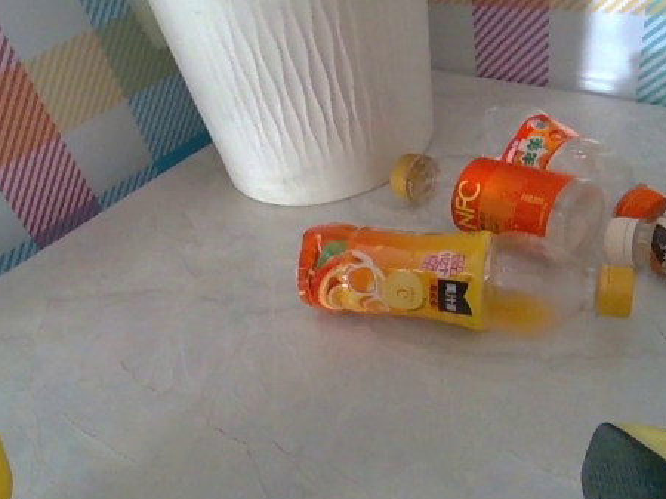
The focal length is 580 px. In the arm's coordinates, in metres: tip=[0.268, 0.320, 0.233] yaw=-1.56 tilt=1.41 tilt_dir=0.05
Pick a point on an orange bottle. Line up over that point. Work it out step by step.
Orange bottle: pixel (398, 282)
Spot straight below the gripper: below the image
Error right in the image ≈ 0.027 m
Error up in the image ≈ 0.228 m
Image right, in the arm's axes = (cos(yaw), sin(yaw)) = (cos(-1.56), sin(-1.56)) = (0.011, -1.000)
Image up, in the arm's axes = (-sin(yaw), cos(yaw)) = (1.000, 0.011)
Move = error right × image right + error up × image up = 0.027 × (0.011, -1.000) + 0.228 × (1.000, 0.011) = (0.228, -0.024) m
Target = tip + move = (0.268, 0.320) + (0.228, -0.024) = (0.496, 0.296) m
Distance to move = √(0.228² + (-0.024)²) = 0.229 m
Lined up before moving (within 0.02 m)? 0.229 ≥ 0.02, so no
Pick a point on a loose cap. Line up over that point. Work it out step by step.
Loose cap: pixel (413, 173)
Spot straight below the gripper: below the image
Error right in the image ≈ 0.060 m
Error up in the image ≈ 0.360 m
Image right, in the arm's axes = (cos(yaw), sin(yaw)) = (cos(-1.56), sin(-1.56)) = (0.011, -1.000)
Image up, in the arm's axes = (-sin(yaw), cos(yaw)) = (1.000, 0.011)
Move = error right × image right + error up × image up = 0.060 × (0.011, -1.000) + 0.360 × (1.000, 0.011) = (0.361, -0.056) m
Target = tip + move = (0.268, 0.320) + (0.361, -0.056) = (0.629, 0.264) m
Distance to move = √(0.361² + (-0.056)²) = 0.365 m
Lined up before moving (within 0.02 m)? 0.365 ≥ 0.02, so no
